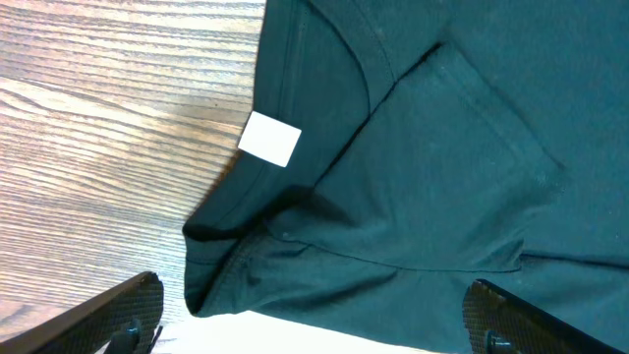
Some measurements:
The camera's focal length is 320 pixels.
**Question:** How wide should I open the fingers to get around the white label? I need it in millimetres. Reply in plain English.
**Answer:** To fit around the white label, the fingers should spread 34 millimetres.

